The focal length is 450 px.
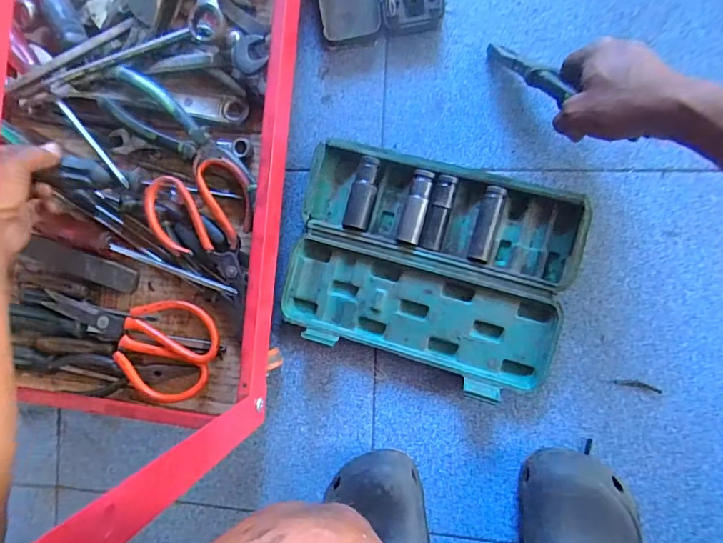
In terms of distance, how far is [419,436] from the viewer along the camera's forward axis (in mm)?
496

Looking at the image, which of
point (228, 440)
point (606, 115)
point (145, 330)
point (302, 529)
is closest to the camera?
point (302, 529)

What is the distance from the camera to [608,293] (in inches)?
18.28

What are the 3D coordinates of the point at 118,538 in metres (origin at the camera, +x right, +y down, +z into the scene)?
(-0.137, 0.150, 0.253)

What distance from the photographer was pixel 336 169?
50.5 cm

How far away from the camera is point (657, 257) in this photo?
455 millimetres

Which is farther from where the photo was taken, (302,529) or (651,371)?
(651,371)

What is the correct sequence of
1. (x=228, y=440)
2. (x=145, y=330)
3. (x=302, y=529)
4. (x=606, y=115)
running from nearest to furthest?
(x=302, y=529) → (x=606, y=115) → (x=228, y=440) → (x=145, y=330)

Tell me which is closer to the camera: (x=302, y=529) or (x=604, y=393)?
(x=302, y=529)

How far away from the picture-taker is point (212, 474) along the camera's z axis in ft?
1.753

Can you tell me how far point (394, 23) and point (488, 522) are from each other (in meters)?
0.549

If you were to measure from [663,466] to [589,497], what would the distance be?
102mm

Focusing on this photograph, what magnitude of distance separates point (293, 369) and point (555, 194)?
341mm

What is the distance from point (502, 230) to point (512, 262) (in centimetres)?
3.5

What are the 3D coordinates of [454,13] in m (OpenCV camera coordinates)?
(0.101, -0.282, 0.489)

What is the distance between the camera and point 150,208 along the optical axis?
44.1 centimetres

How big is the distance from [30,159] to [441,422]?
0.473 m

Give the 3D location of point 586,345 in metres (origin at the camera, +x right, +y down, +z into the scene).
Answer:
(0.235, 0.077, 0.467)

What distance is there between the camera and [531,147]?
1.568ft

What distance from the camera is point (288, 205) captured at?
20.64 inches

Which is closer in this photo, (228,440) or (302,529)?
(302,529)

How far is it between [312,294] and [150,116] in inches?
10.06

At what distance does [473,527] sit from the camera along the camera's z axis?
1.601 ft
